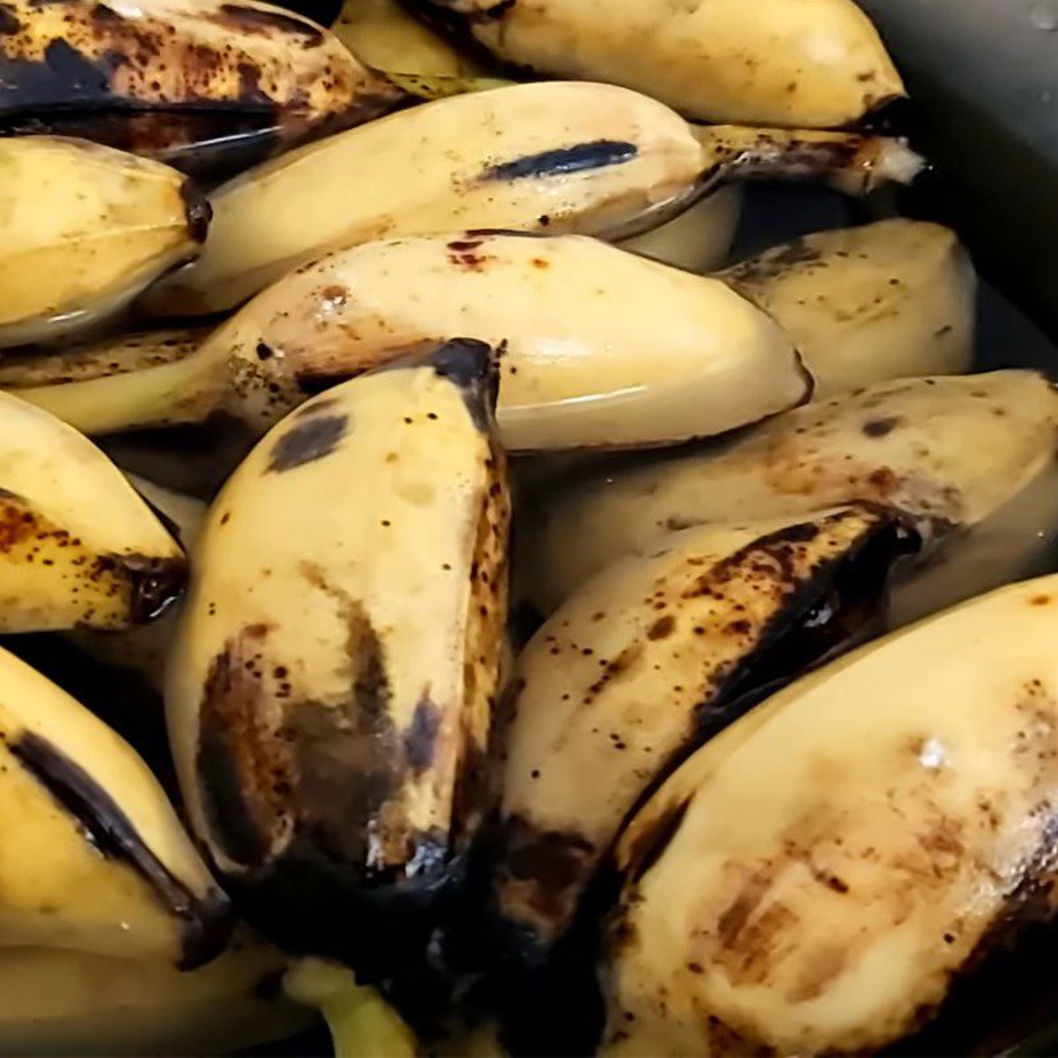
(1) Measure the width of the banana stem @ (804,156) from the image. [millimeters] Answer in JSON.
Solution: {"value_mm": 9}
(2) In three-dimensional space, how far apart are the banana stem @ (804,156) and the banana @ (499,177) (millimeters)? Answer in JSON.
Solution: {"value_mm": 68}
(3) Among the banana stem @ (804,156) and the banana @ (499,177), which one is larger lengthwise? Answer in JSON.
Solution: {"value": "banana"}
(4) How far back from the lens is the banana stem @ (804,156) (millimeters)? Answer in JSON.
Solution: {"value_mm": 484}
